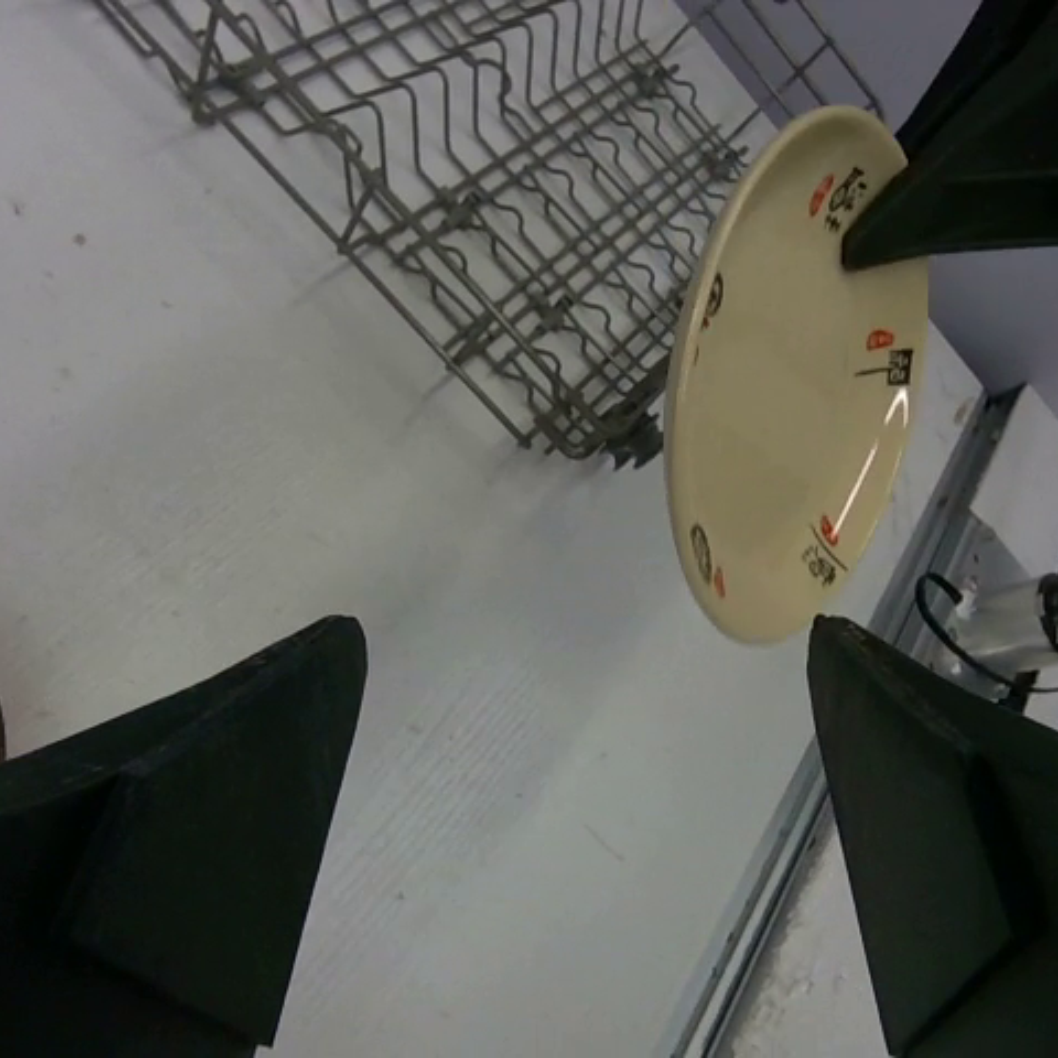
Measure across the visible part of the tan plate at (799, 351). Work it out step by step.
True size ~ 14.3 cm
Edge pixels: (758, 642), (831, 109)
Apparent size = sqrt((831 - 758)**2 + (642 - 109)**2) = 538 px
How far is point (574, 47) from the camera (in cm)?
62.4
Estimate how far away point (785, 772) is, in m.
0.544
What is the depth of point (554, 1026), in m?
0.421
